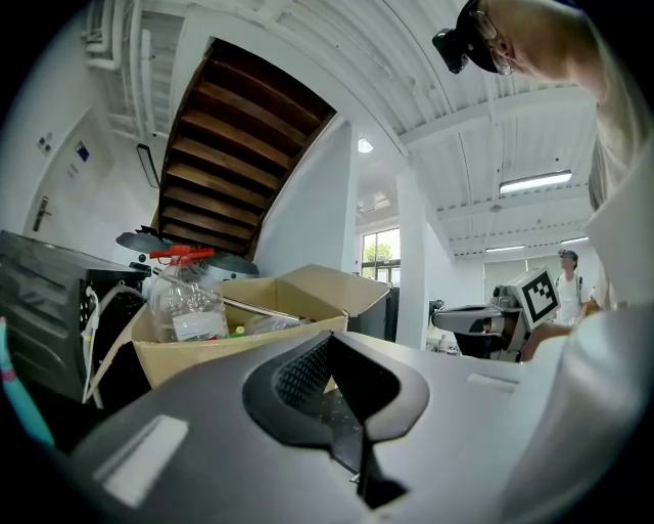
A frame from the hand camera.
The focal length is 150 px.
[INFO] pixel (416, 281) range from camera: 1253 mm
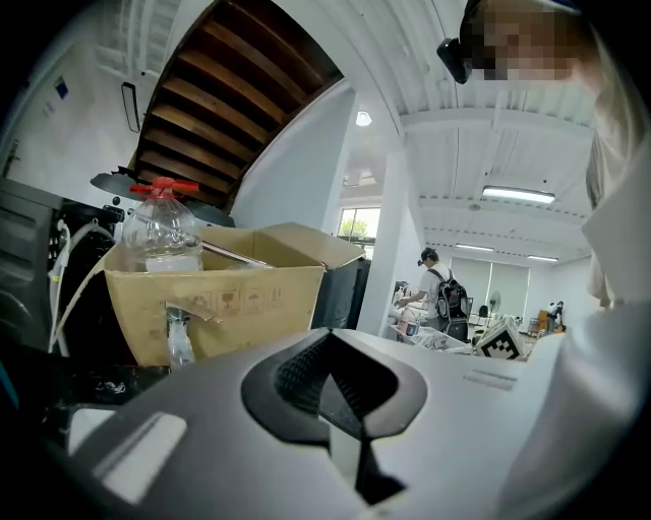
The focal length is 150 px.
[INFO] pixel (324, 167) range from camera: 910 mm
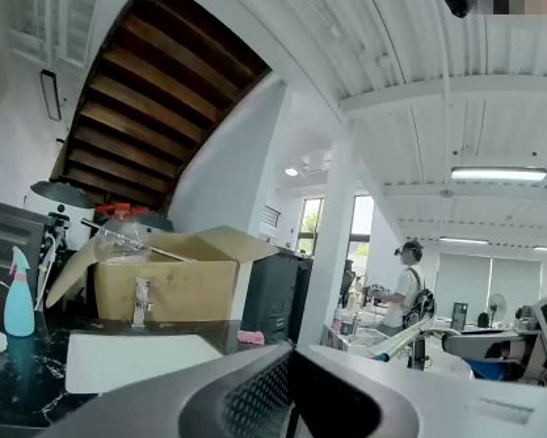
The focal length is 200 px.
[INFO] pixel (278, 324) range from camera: 1427 mm
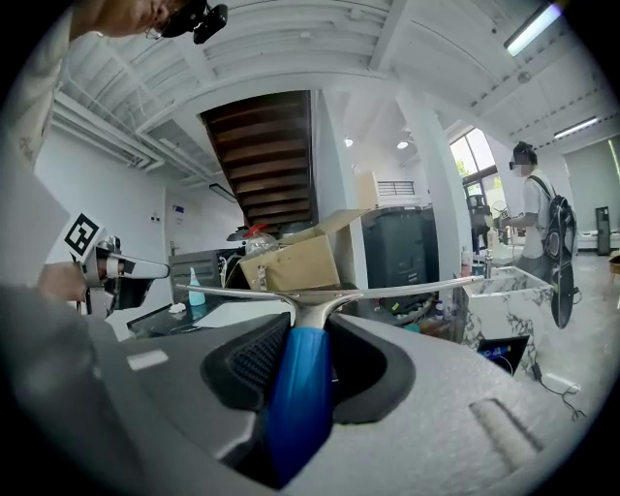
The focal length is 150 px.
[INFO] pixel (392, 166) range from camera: 4954 mm
